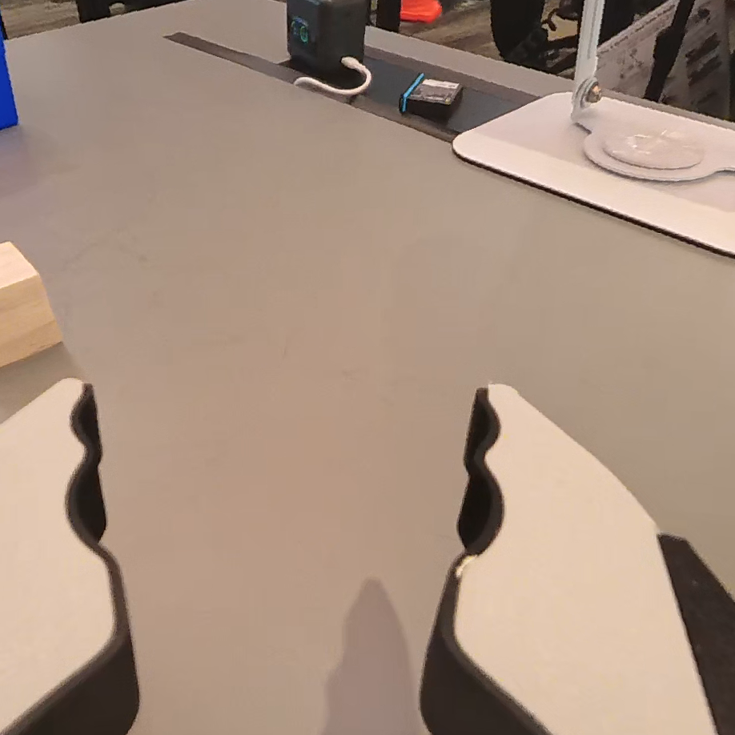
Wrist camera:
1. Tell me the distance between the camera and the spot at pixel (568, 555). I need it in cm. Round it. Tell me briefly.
Looks like 9 centimetres.
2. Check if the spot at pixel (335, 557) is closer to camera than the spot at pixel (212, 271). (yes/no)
yes
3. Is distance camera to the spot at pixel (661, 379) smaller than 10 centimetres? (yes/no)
no
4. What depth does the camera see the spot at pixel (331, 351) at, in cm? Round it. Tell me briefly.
About 31 centimetres from the camera.
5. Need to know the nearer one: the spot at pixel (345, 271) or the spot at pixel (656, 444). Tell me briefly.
The spot at pixel (656, 444) sits closer.
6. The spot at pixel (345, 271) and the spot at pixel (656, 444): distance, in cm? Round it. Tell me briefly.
Approximately 18 centimetres.
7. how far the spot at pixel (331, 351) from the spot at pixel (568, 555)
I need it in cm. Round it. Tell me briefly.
About 23 centimetres, straight-line.
